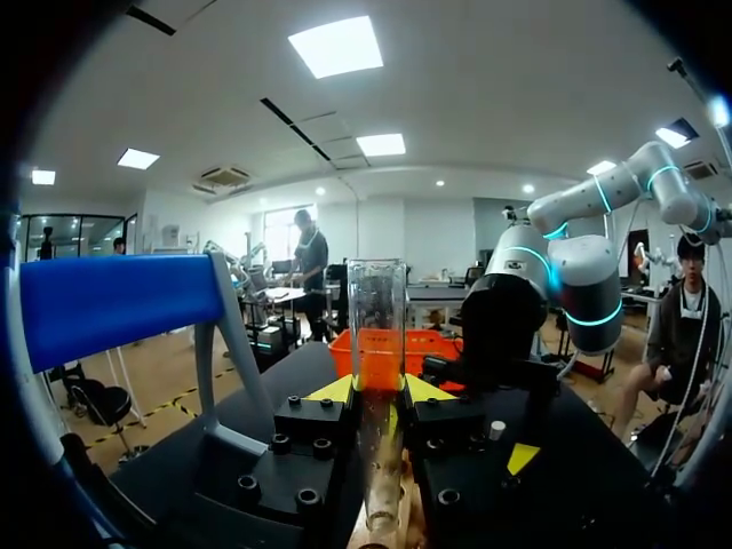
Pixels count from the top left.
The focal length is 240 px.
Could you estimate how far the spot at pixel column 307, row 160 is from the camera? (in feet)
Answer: about 10.6ft
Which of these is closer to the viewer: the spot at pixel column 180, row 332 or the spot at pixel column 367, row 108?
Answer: the spot at pixel column 367, row 108
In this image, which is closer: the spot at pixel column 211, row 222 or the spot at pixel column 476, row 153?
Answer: the spot at pixel column 476, row 153
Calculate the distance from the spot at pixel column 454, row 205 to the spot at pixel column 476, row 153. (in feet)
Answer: about 6.6ft
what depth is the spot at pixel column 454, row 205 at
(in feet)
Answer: about 16.3ft
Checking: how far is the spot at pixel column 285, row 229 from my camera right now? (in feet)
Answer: about 18.2ft
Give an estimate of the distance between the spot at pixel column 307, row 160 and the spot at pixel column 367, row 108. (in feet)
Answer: about 5.2ft
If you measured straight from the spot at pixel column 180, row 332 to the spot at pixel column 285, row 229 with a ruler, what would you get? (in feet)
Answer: about 11.5ft
